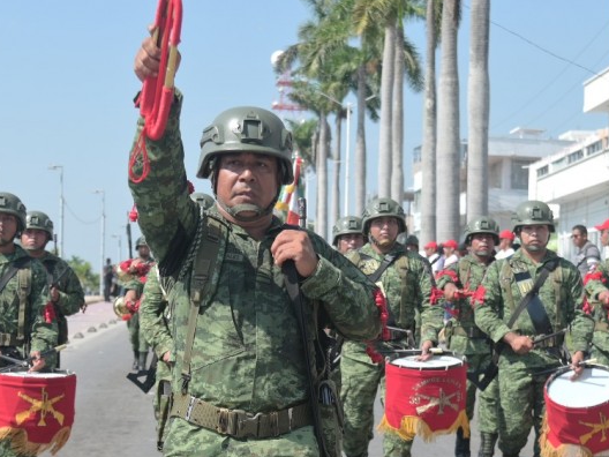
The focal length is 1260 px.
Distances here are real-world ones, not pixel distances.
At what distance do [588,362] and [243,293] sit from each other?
201 inches

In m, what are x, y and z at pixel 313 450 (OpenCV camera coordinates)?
(0.03, 0.80, 4.53)

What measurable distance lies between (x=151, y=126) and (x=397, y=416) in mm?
5272

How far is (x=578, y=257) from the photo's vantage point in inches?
770

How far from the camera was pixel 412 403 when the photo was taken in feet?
29.2

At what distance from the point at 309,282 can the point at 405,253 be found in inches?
232

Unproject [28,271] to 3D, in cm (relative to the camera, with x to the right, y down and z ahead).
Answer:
(-199, 31, 900)

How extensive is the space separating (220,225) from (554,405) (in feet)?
15.8

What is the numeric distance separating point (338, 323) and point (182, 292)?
0.59 metres

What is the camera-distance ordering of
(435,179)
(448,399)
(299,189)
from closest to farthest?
(299,189) < (448,399) < (435,179)

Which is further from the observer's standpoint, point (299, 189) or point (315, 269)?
point (299, 189)

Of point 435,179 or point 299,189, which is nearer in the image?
point 299,189

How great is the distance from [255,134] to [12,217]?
4.96 meters

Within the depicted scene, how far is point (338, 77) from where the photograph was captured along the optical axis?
191ft

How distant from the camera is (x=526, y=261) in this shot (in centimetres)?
1015

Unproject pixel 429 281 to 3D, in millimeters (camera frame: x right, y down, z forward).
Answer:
(984, 414, 9964)

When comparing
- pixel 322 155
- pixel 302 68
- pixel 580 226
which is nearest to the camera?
pixel 580 226

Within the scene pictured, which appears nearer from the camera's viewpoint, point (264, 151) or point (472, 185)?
point (264, 151)

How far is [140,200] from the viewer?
430 centimetres

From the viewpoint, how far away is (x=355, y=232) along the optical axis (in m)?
12.3

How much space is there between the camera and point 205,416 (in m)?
4.49

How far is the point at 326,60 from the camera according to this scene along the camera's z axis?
55441 mm

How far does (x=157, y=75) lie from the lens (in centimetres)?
412
